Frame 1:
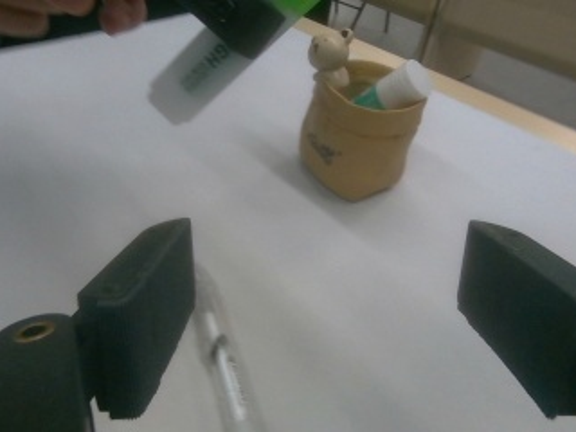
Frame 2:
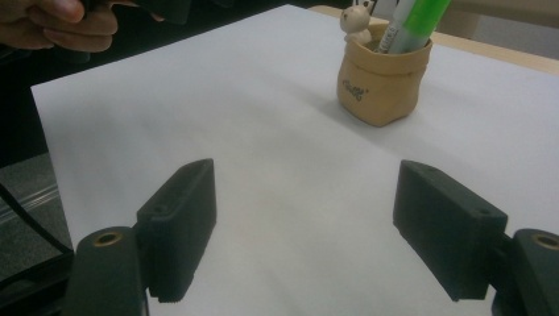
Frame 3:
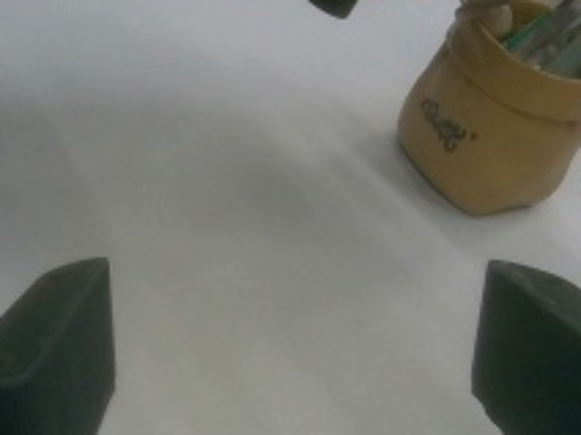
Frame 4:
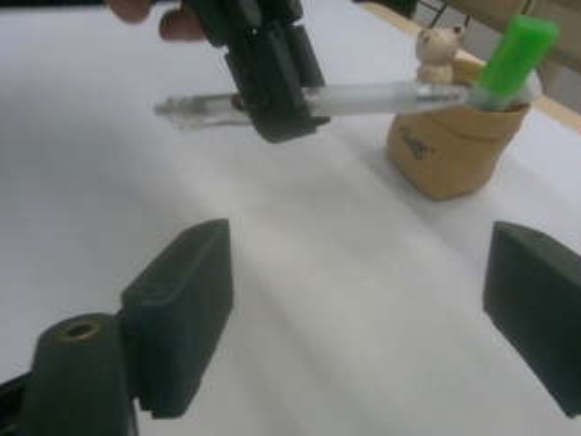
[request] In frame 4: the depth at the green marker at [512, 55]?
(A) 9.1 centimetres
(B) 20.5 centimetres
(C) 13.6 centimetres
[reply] B
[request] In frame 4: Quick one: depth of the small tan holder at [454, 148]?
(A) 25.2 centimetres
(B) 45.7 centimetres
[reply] A
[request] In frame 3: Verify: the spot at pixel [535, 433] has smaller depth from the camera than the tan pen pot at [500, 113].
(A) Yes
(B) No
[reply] A
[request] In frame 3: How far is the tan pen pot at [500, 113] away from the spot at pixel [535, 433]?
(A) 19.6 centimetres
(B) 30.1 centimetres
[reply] A
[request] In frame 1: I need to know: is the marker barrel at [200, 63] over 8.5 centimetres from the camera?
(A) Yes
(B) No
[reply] A
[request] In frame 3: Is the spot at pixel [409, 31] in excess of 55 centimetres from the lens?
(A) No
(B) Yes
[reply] A
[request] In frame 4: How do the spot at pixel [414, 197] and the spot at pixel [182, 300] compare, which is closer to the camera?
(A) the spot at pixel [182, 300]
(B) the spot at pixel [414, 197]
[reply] A
